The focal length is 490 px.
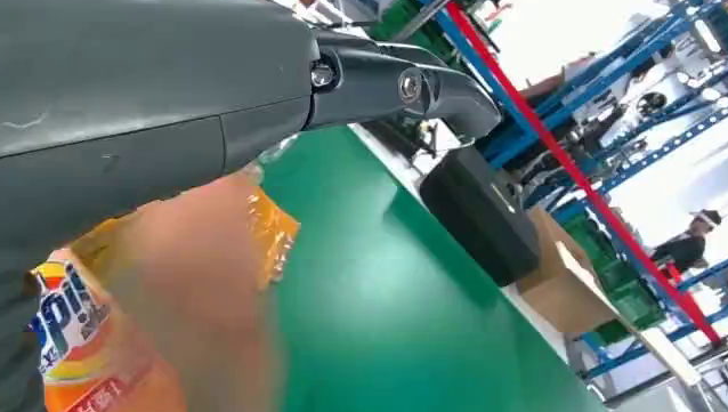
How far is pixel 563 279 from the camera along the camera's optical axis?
101.4cm

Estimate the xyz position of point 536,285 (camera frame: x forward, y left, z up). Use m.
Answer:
(1.028, -0.368, -0.171)

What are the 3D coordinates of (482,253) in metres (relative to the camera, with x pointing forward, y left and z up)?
(0.950, -0.231, -0.094)

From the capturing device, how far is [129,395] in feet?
0.871

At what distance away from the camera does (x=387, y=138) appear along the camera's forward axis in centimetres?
96.6

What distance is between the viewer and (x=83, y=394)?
247 millimetres

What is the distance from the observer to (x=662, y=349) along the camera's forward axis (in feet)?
2.819

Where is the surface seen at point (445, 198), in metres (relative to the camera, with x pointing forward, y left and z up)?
(0.942, -0.157, 0.014)

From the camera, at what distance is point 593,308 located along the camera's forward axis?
3.455 feet

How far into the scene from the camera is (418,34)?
2661 mm

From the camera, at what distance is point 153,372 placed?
0.918 feet

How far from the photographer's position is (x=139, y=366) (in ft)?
0.903
